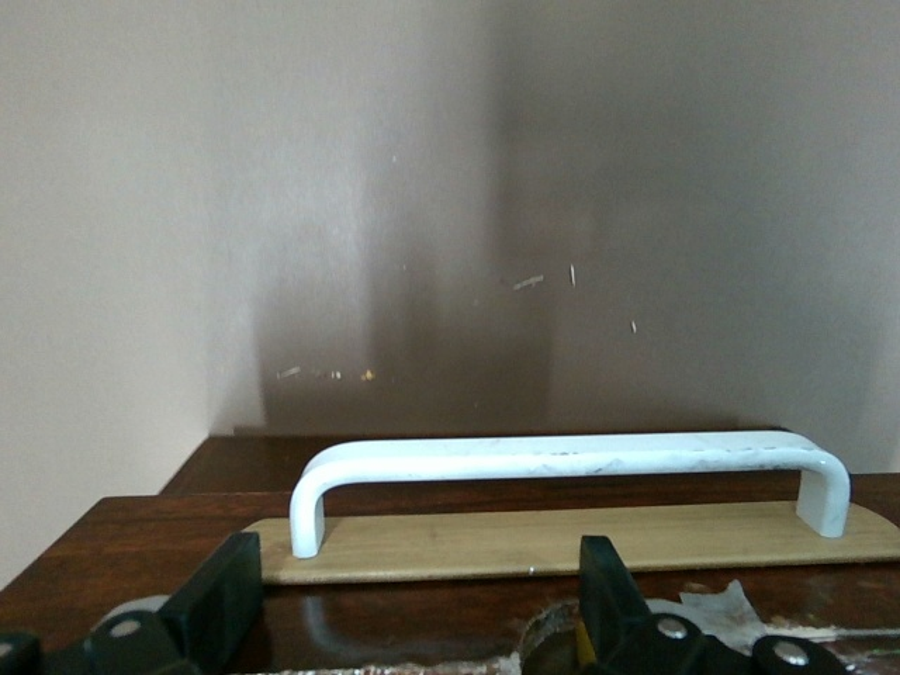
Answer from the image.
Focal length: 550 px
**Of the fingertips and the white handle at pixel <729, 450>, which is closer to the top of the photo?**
the white handle at pixel <729, 450>

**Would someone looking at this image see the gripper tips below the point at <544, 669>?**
no

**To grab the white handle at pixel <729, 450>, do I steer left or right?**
right

